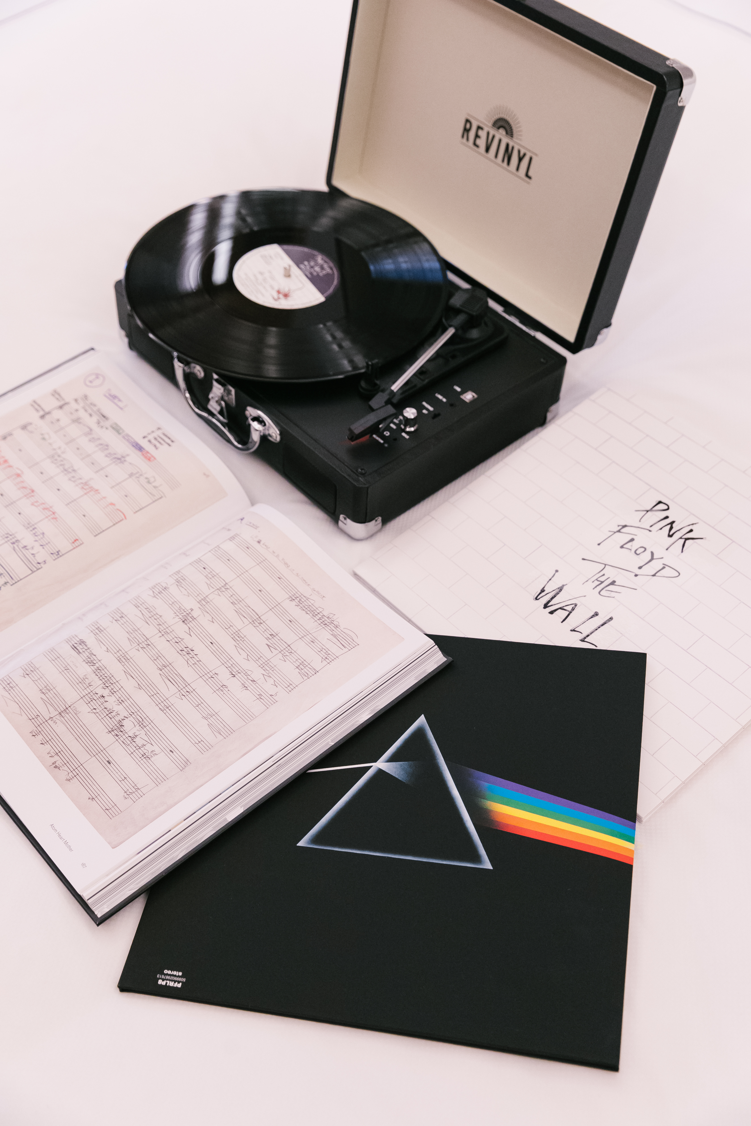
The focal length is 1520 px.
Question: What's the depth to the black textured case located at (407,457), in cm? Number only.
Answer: 133.1

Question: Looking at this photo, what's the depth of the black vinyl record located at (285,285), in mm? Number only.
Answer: 1420

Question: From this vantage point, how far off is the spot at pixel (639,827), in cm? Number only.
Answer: 118.1

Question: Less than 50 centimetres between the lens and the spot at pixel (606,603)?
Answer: no

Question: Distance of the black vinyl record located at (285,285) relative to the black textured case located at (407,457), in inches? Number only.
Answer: 8.6

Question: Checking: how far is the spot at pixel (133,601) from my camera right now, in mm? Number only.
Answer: 1276

